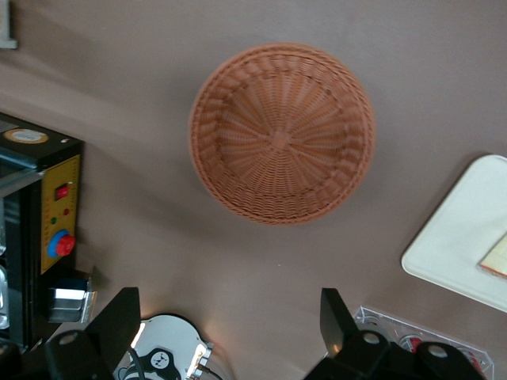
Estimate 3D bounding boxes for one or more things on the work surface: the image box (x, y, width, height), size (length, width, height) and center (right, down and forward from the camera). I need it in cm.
- brown wicker basket: [189, 43, 186, 182]; [28.4, 28.1, 5.6]; [4.3, -8.4, 51.6] cm

